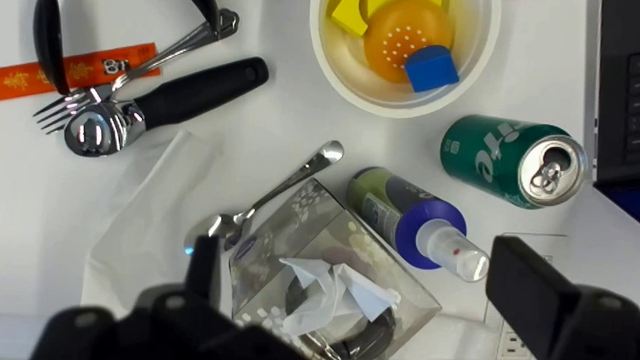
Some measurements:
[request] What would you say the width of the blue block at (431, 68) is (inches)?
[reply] Close to 1.4 in.
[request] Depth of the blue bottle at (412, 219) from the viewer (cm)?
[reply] About 35.0 cm.
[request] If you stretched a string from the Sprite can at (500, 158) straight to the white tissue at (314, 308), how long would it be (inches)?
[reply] The distance is about 7.3 in.
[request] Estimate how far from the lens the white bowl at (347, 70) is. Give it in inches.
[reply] It's roughly 17.2 in from the lens.
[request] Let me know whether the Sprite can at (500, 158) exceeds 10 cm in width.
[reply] no
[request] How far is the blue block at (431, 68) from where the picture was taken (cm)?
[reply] About 40.4 cm.
